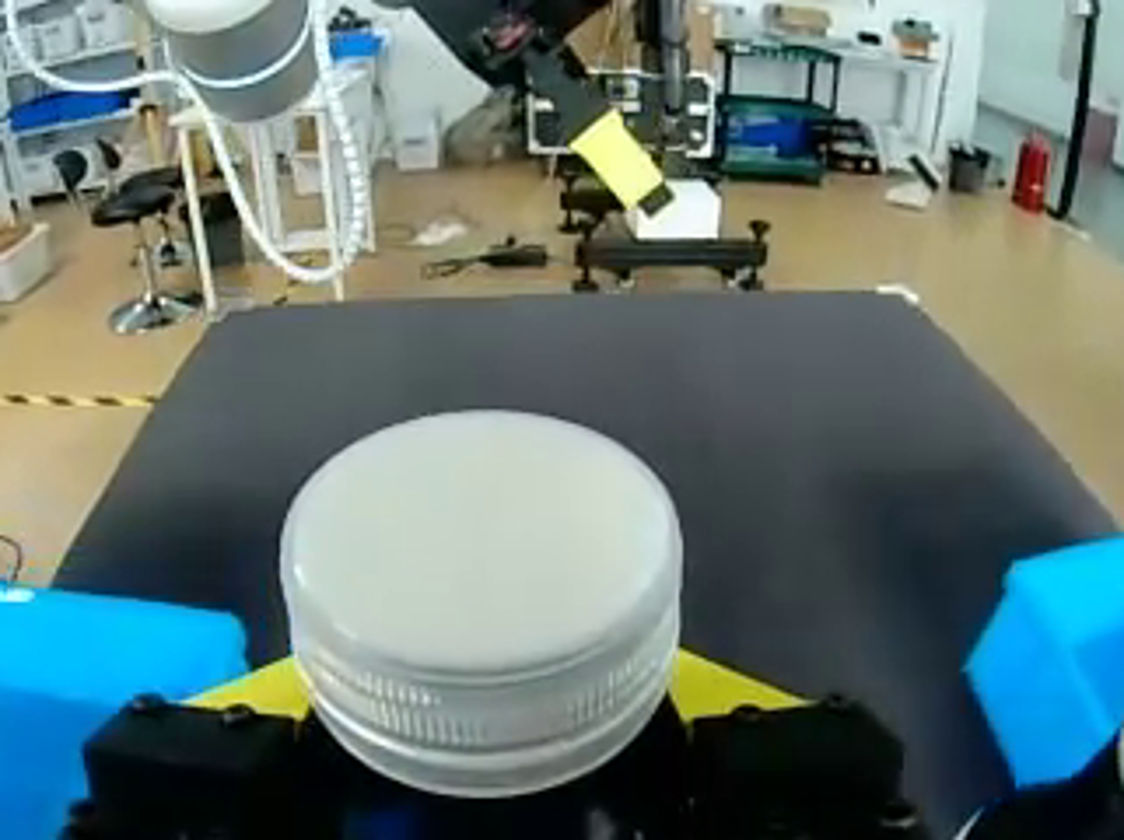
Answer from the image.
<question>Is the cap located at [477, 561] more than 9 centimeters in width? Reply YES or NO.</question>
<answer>NO</answer>
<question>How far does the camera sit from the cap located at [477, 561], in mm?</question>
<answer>about 76 millimeters</answer>
